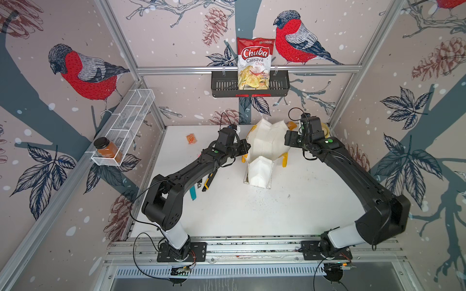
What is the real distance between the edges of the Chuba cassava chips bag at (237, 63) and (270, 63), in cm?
16.6
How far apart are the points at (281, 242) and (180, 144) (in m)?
0.80
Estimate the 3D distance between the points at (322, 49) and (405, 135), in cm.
54.6
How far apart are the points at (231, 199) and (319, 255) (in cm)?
44.2
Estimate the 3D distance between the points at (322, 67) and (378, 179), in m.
0.64
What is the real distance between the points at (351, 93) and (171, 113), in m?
1.15
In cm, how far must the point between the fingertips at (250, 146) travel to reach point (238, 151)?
12.2
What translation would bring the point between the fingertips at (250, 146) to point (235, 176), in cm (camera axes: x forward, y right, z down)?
10.9, -7.4, 17.4
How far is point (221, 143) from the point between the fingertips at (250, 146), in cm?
22.6
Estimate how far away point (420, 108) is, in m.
0.66
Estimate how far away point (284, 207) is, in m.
0.87
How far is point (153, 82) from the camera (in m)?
1.03
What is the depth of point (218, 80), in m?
0.96
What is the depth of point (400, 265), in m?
0.71
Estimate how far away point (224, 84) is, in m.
0.95
